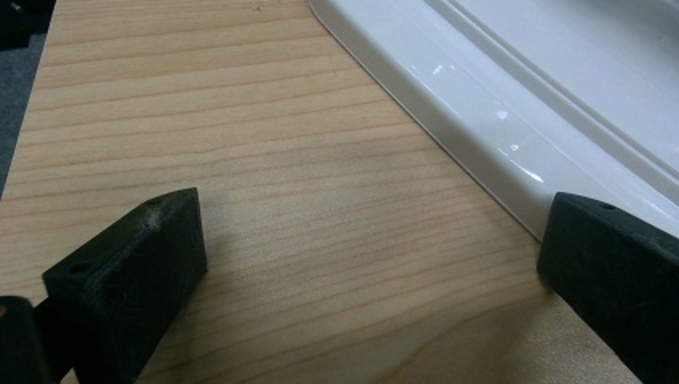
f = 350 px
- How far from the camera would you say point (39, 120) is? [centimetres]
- 11.7 cm.
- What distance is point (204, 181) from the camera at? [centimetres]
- 10.8 cm.
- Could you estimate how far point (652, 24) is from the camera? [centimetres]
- 13.6 cm.
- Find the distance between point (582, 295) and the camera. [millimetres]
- 74 mm.
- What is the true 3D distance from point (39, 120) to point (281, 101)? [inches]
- 3.2 in.
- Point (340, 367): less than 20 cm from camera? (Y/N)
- Y.
